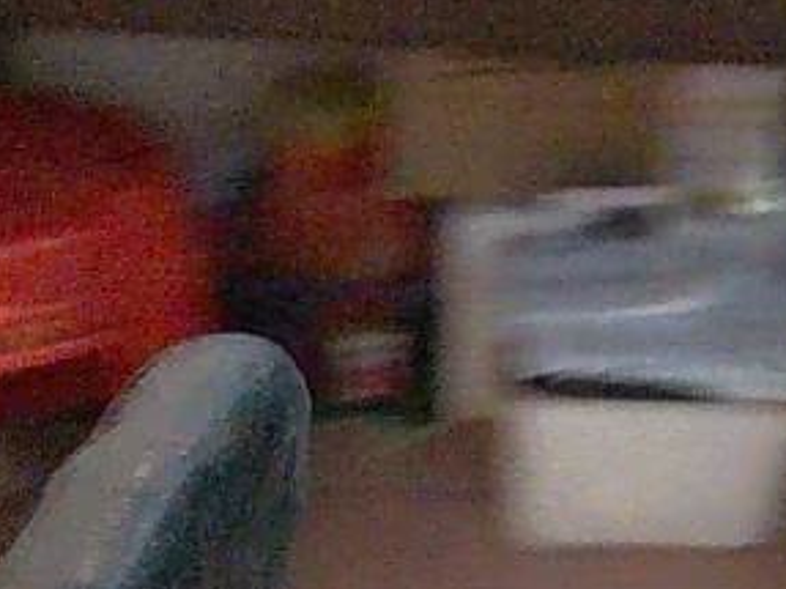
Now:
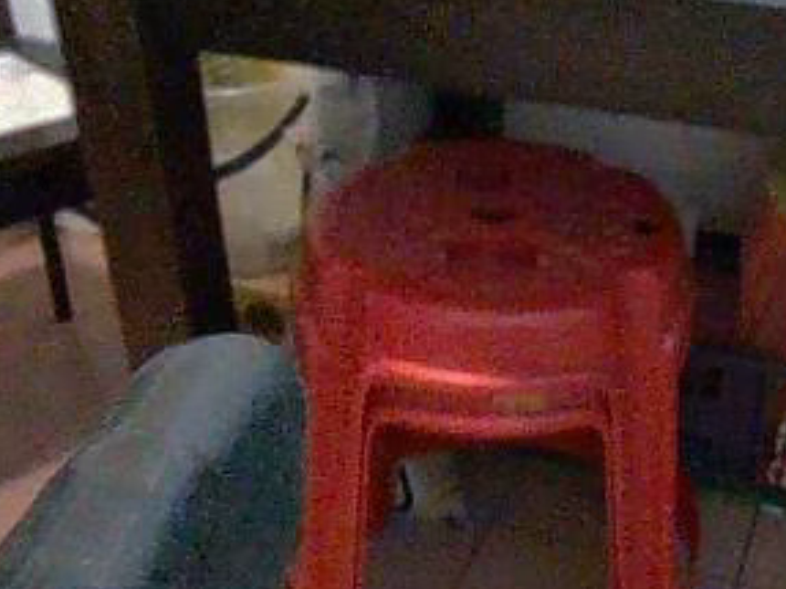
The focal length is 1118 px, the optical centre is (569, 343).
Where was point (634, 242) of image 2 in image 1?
[119, 169]
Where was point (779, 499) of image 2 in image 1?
[342, 411]
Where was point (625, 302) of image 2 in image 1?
[118, 224]
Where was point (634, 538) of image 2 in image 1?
hidden
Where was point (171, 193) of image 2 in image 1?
out of view
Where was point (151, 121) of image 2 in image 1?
out of view
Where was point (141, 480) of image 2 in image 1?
on the gripper
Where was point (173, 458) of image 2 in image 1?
on the gripper
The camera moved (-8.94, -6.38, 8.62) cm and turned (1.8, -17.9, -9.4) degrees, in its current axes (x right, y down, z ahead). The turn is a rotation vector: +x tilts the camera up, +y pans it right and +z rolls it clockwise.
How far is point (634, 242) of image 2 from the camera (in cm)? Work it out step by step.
In image 1: (119, 169)
Lens distortion: small
Without the rotation = (119, 169) rotated by (-1.8, 17.9, 9.4) degrees = (519, 177)
Disparity in x = 519 − 634 = -115 px
Pixels from centre = 519 − 569 = -50 px
Depth = (focal length × move right − pixels from centre × move ahead) ÷ disparity = (1118 × (-8.94) − (-50) × 8.62) ÷ (-115) = (-9994.92 − (-431)) ÷ (-115) = -9563.92 ÷ (-115) = 83.2 cm
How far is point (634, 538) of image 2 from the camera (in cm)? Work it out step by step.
In image 1: hidden, so can't triangulate
Depth by eye ≈ 87.9 cm
